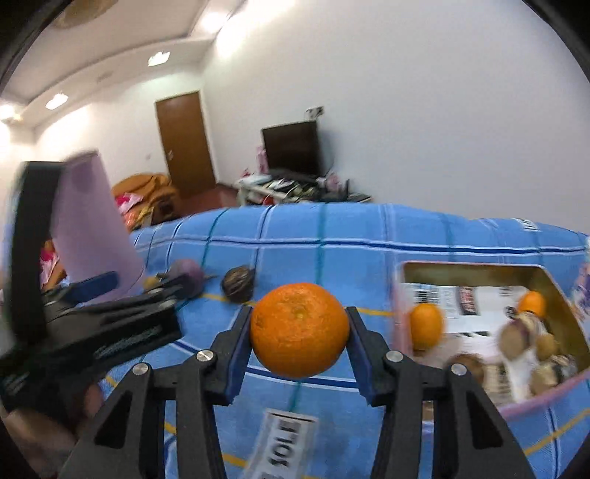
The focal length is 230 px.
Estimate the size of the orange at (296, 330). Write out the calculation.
Actual size ≈ 4.4 cm
Opposite edges: (251, 342), (347, 317)
Size in pixels = √((347 - 251)² + (342 - 317)²) = 99 px
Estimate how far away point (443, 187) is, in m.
1.030
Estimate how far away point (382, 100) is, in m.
1.072
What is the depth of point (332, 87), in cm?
130.1
